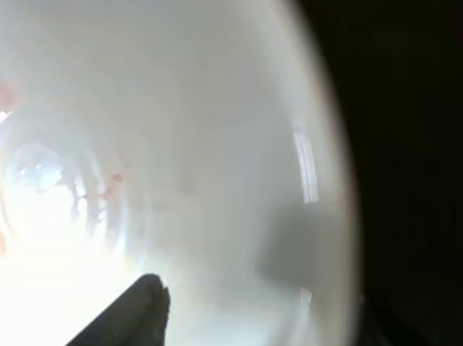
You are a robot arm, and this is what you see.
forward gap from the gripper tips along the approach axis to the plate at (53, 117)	4.3 cm.
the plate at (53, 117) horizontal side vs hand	Left.
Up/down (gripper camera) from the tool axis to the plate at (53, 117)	Up.
